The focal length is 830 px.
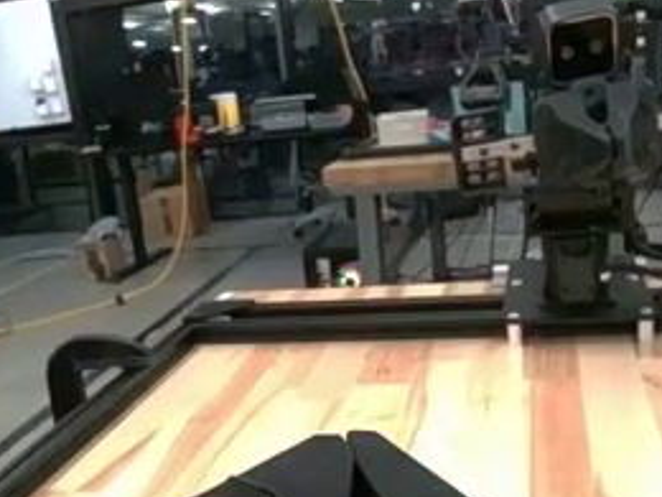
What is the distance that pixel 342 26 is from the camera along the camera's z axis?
165.28 inches

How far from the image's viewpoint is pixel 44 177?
492.6 centimetres

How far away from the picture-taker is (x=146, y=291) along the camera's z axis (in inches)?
158.00

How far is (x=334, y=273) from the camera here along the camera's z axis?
270.9 cm

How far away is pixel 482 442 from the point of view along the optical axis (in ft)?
1.81

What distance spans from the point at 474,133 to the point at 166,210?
4157mm

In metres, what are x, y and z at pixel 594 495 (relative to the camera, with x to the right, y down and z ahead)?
(0.150, 0.142, 0.475)

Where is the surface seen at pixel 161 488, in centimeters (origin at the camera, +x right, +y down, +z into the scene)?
(-11.3, 15.9, 53.0)

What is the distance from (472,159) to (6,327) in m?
3.54

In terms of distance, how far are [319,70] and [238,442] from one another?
3857mm

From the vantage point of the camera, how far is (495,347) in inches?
28.77

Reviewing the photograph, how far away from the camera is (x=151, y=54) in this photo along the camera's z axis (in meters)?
4.34

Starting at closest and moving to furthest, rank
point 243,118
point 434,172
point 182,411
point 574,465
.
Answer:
point 574,465 → point 182,411 → point 434,172 → point 243,118

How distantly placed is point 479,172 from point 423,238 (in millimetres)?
2335

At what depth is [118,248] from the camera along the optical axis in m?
4.47

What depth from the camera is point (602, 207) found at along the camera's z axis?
71.8cm

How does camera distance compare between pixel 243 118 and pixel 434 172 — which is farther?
pixel 243 118

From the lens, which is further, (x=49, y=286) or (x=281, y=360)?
(x=49, y=286)

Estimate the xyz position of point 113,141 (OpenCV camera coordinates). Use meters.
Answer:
(-1.151, -0.556, 4.327)

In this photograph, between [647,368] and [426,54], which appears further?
[426,54]

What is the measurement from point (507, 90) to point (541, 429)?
0.781ft

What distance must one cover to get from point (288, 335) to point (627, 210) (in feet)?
1.06

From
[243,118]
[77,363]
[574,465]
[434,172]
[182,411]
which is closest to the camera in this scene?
[574,465]
